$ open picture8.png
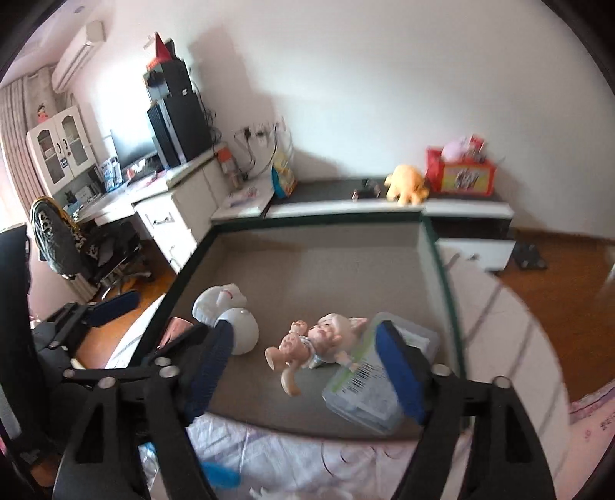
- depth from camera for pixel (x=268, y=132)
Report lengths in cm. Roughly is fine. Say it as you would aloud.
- one hundred twelve centimetres
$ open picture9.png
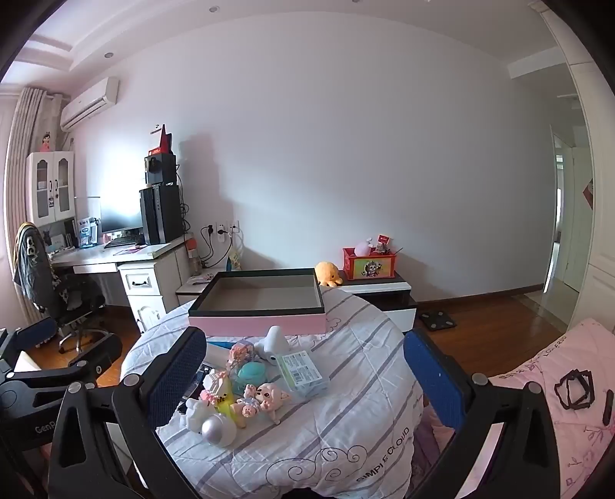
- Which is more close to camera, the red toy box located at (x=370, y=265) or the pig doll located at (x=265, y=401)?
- the pig doll
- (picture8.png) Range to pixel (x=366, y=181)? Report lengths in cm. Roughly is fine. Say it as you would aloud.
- one hundred nine centimetres
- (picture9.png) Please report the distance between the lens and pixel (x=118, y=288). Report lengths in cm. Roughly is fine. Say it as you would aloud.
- one hundred seventy-eight centimetres
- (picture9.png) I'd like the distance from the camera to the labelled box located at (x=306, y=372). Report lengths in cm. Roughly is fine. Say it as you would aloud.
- thirty-one centimetres
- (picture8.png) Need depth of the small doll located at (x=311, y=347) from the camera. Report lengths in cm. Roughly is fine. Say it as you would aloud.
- sixteen centimetres
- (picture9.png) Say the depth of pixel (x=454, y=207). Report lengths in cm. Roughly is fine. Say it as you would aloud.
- one hundred fifty-nine centimetres
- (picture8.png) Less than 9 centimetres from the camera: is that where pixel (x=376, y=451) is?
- no
